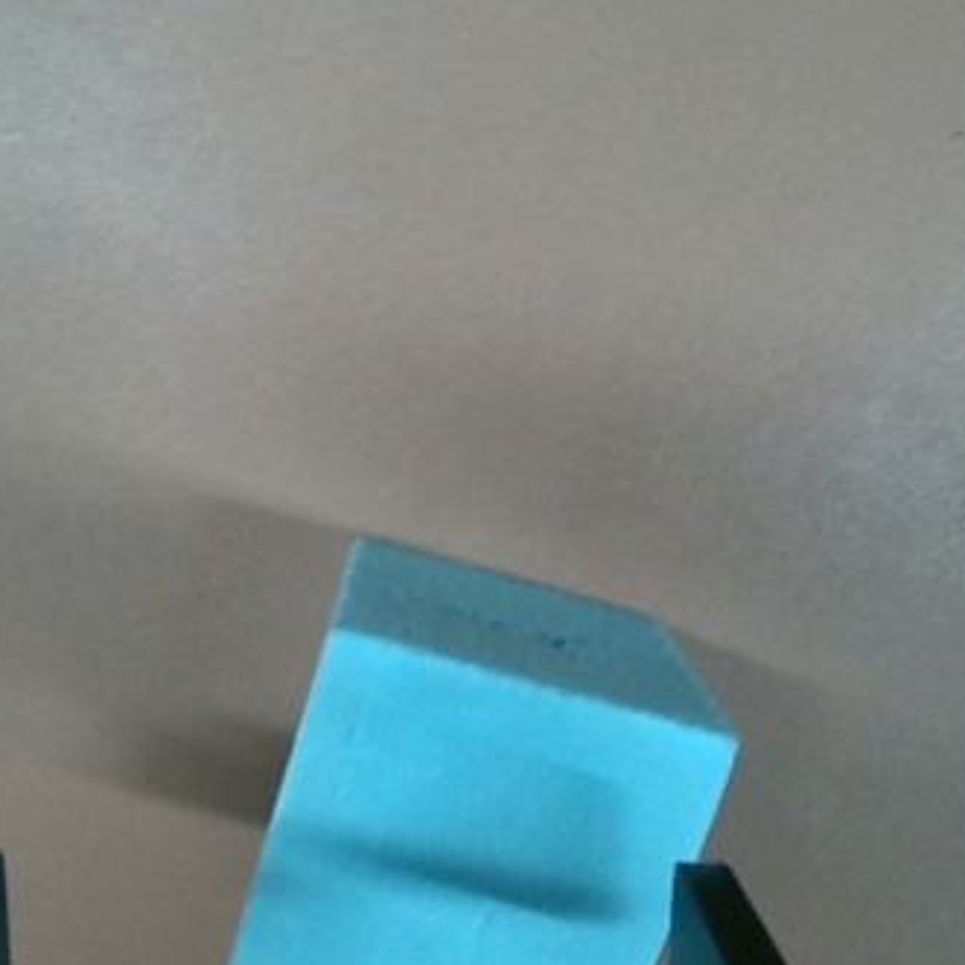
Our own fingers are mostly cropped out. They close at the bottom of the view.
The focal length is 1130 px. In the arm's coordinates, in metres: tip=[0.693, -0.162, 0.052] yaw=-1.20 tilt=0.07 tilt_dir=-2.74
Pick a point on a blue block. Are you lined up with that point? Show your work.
Blue block: at (508, 765)
Where the gripper would land: (340, 920)
Gap right in the image ~ 0.023 m
Gap up in the image ~ 0.024 m
Image right, in the arm's axes = (cos(yaw), sin(yaw)) = (cos(-1.20), sin(-1.20)) = (0.362, -0.932)
Image up, in the arm's axes = (-sin(yaw), cos(yaw)) = (0.932, 0.362)
Move = gap right * image right + gap up * image up = 0.023 * (0.362, -0.932) + 0.024 * (0.932, 0.362) = (0.031, -0.013) m
Goal = tip + move = (0.693, -0.162) + (0.031, -0.013) = (0.724, -0.175) m
Distance to move = sqrt(0.031**2 + (-0.013)**2) = 0.034 m
Lined up (within 0.02 m)? 0.034 >= 0.02, so no
